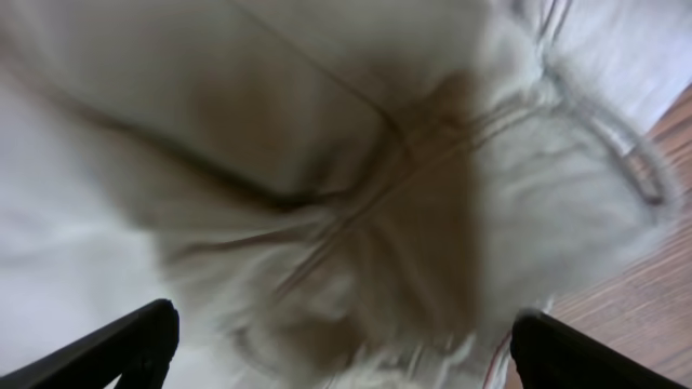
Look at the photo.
**Question:** Estimate the distance between the camera and the spot at pixel column 634, row 119. Give it in mm.
**Answer:** 153 mm

**Question:** For the spot at pixel column 556, row 214 and the spot at pixel column 480, row 118, how much farther from the camera is the first, in mm?
**Answer:** 25 mm

**Question:** In this picture, how far from the camera is the spot at pixel column 532, row 79, in mm?
**Answer:** 147 mm

